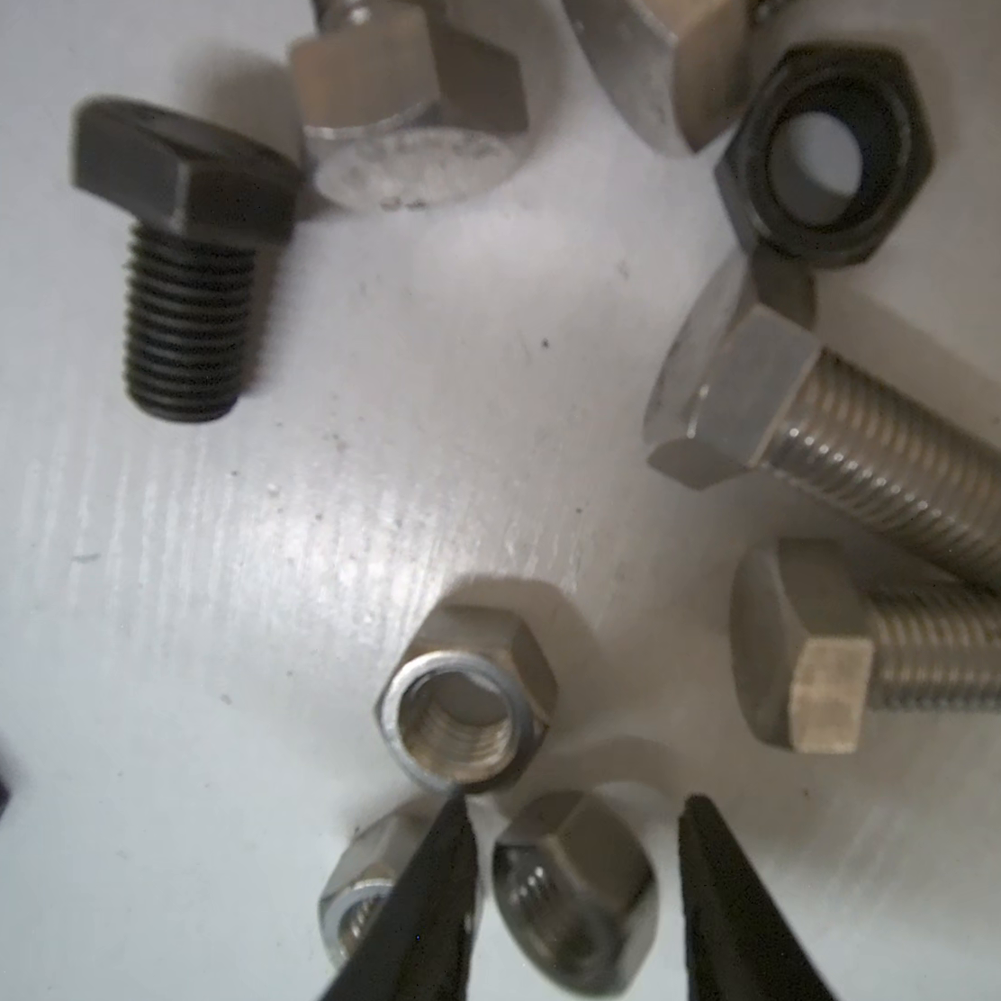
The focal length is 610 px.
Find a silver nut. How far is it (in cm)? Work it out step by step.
Position in the image: (575, 896)
Edges: (508, 931), (649, 860)
Apparent span = √((649 - 508)² + (931 - 860)²) = 158 px
Actual span ≈ 2.4 cm
Depth = focal length × actual span / apparent span = 610 × 2.4 / 158 = 9.3 cm
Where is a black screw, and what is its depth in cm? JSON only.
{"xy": [188, 252], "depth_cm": 7.3}
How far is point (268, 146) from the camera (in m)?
0.082
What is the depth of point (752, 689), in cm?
8.1
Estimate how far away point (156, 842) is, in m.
0.113
